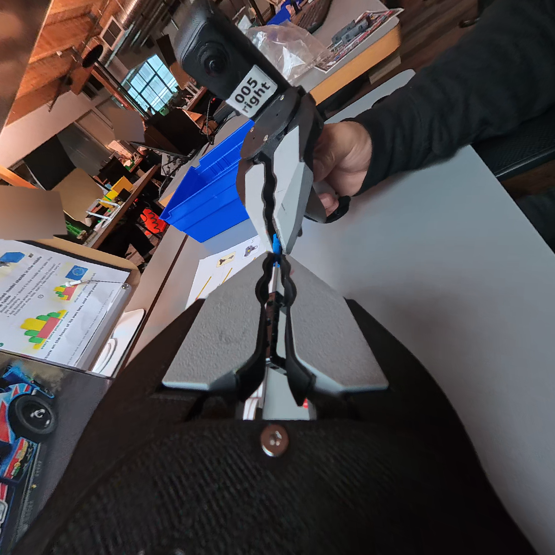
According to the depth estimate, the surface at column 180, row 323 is 8.4 cm from the camera.
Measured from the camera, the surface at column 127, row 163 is 477.3 cm away.
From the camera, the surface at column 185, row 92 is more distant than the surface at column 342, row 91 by 244.5 cm.
